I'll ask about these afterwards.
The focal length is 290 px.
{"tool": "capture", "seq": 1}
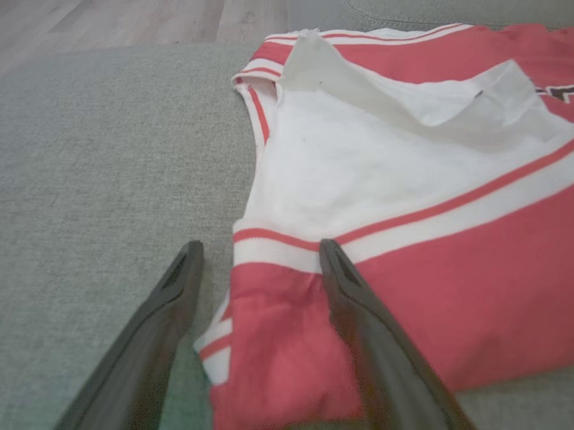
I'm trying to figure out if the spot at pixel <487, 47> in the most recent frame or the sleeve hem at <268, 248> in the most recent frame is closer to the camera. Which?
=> The sleeve hem at <268, 248> in the most recent frame.
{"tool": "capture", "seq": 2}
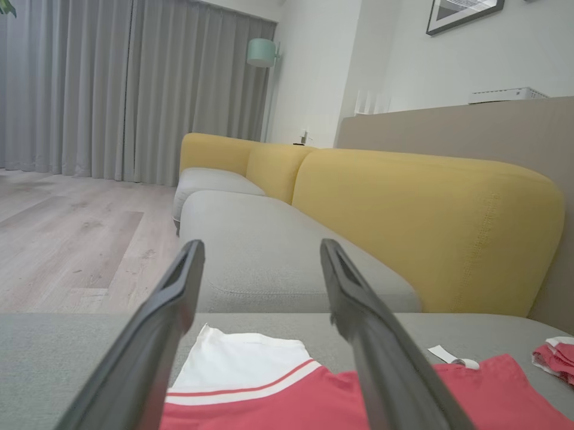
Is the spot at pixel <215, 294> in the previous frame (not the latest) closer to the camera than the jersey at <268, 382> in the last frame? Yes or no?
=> Yes.
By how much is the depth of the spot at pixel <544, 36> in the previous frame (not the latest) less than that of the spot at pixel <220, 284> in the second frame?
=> 37.5 centimetres.
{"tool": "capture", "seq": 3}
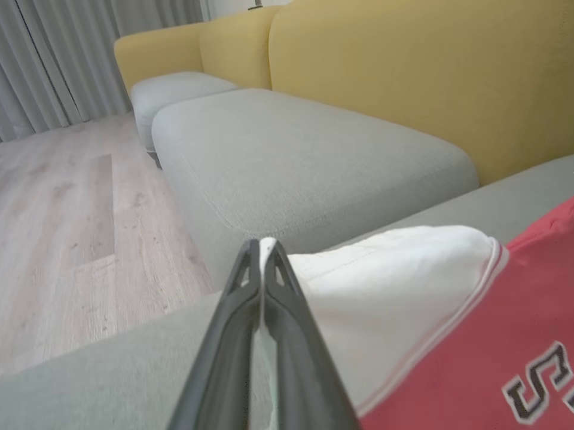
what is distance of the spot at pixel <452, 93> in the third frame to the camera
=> ~68.4 centimetres.
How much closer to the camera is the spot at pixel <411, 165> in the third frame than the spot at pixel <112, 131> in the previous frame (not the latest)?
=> 256.3 centimetres.
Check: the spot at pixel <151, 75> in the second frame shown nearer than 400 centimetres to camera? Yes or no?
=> Yes.
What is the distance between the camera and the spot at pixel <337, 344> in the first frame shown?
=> ~8.1 centimetres.
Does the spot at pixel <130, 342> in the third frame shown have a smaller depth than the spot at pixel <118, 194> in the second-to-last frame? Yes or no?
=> Yes.
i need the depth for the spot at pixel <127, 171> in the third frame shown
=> ~159.2 centimetres.
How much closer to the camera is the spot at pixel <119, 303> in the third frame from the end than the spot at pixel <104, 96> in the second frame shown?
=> 294.0 centimetres.
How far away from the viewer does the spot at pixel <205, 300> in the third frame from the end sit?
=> ~9.3 centimetres.
